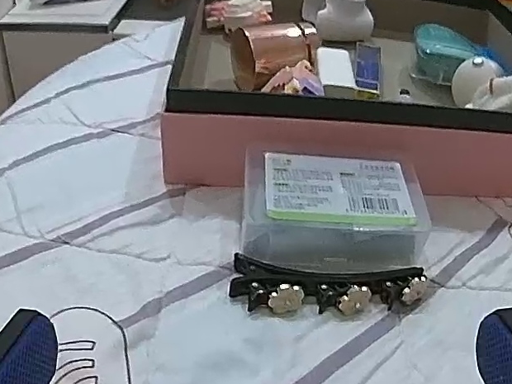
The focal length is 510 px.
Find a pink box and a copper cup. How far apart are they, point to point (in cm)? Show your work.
Pink box: pixel (382, 152), depth: about 27.0 cm
Copper cup: pixel (271, 53), depth: about 33.4 cm
Offset across the image: about 9.0 cm
Depth offset = 33.4 - 27.0 = 6.4 cm
Total distance = sqrt(offset across the image^2 + depth offset^2) = sqrt(9.0^2 + 6.4^2) = 11.0 cm
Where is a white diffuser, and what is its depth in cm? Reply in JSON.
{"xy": [345, 7], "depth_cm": 41.2}
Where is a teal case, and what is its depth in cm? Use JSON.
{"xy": [444, 49], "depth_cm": 36.6}
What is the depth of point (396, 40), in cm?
45.3
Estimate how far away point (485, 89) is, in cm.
31.5
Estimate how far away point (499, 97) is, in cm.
30.5
